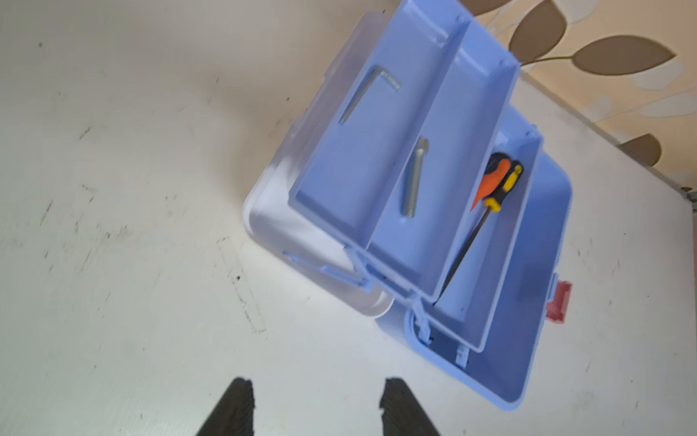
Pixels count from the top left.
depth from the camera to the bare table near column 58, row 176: 0.245 m
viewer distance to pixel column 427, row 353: 0.293 m
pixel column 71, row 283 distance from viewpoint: 0.239 m
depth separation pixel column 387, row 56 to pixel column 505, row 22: 0.228 m
